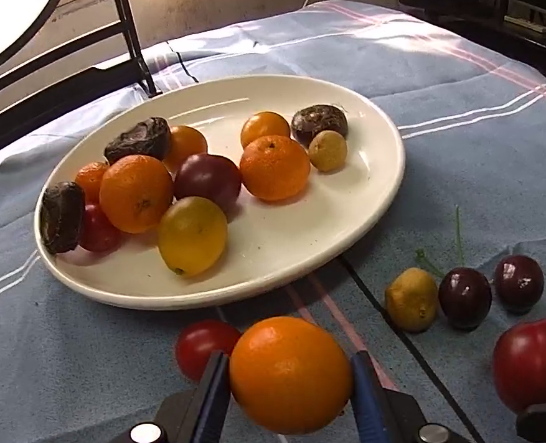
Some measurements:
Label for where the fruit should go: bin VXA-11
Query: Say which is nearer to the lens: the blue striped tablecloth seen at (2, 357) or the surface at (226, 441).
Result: surface at (226, 441)
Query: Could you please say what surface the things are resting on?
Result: A table covered with a blue striped cloth
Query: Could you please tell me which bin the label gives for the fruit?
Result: The label gives bin VXA-11 for the fruit.
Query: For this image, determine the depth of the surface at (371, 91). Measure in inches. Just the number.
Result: 14.6
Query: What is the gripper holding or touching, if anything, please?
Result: An orange citrus fruit
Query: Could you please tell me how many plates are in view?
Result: There is one plate in view.
